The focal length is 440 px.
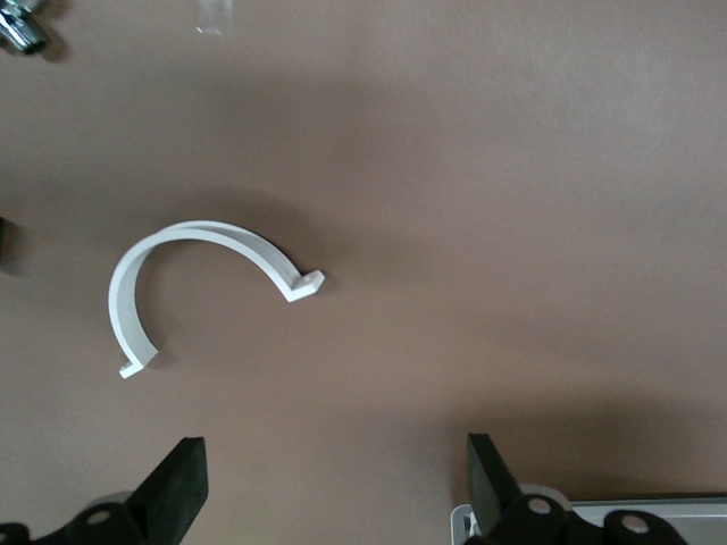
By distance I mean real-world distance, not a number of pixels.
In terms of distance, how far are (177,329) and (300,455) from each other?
169mm

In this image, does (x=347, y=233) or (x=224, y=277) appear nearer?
(x=347, y=233)

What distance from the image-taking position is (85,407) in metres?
0.430

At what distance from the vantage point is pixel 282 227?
335mm

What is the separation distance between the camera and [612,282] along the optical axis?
12.89 inches

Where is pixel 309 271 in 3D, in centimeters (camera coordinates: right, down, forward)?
(-4.5, -0.4, 34.7)

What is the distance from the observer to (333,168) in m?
0.314

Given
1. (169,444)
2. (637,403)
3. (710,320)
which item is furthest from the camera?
(169,444)

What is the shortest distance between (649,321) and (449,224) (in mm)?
175

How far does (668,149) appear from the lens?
28.7cm

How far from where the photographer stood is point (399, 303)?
1.153 ft

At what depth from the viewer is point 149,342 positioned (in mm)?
389

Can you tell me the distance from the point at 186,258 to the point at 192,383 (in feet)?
0.410

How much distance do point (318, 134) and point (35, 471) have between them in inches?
18.98

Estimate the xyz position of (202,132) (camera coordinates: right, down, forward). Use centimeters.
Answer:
(-11.7, -10.3, 31.2)

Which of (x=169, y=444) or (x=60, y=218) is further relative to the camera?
(x=169, y=444)

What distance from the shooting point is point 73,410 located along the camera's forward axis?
433 mm

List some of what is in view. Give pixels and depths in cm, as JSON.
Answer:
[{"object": "white curved clip", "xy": [123, 291], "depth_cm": 35.4}]
